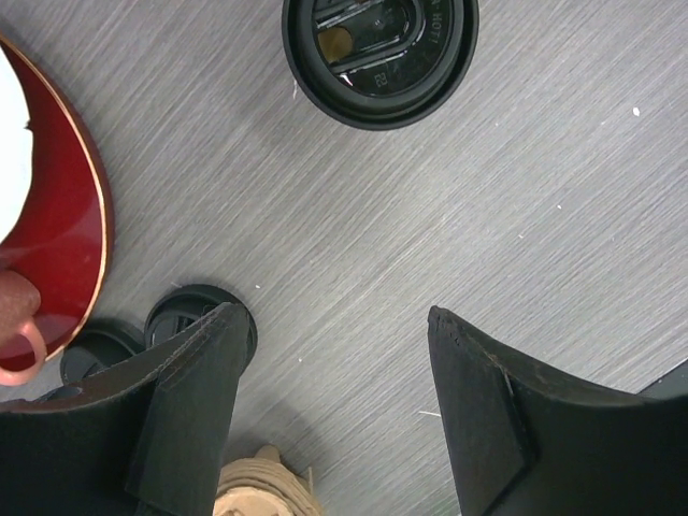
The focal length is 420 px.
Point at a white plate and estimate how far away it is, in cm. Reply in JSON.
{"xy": [15, 137], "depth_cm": 27.4}
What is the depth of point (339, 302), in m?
0.343
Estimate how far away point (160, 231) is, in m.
0.334
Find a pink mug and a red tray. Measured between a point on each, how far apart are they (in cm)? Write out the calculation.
Pink mug: at (19, 298), depth ≈ 32.6 cm
Red tray: at (58, 244), depth ≈ 33.7 cm
Difference across the image ≈ 4.8 cm
Depth difference = 33.7 − 32.6 = 1.1 cm
Total distance = √(difference across the image² + depth difference²) = √(4.8² + 1.1²) = 4.9 cm
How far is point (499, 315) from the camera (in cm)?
34.0
